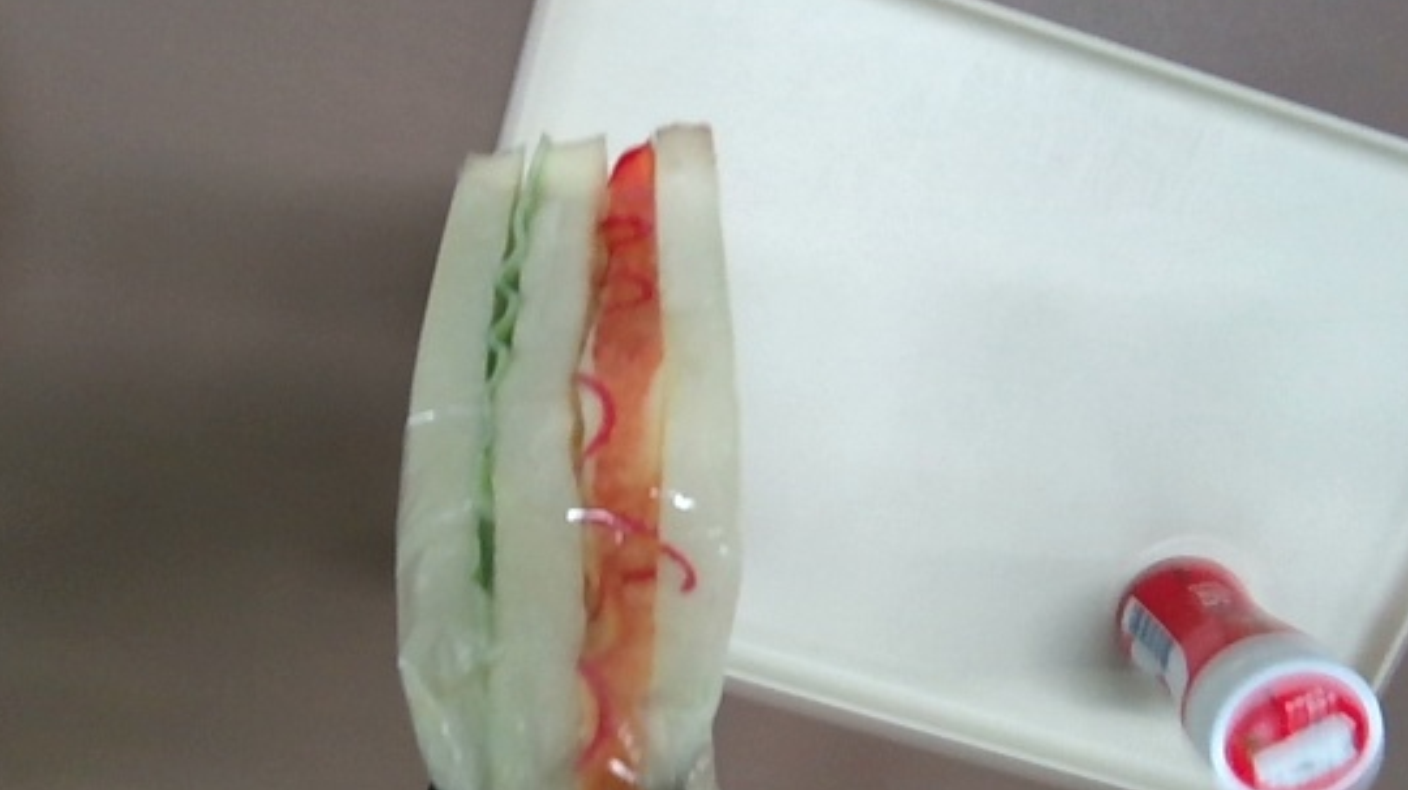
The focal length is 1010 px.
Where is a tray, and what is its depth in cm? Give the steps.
Pixel: (1083, 301)
Edge pixels: (858, 726), (1084, 37)
Size in pixels = √((1084 − 858)² + (726 − 37)²) = 725 px
Actual size ≈ 27.2 cm
Distance = focal length × actual size ÷ size in pixels = 1010 × 27.2 ÷ 725 = 37.9 cm
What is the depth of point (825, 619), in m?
0.394
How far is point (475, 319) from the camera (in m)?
0.154
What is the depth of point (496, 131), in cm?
35.8
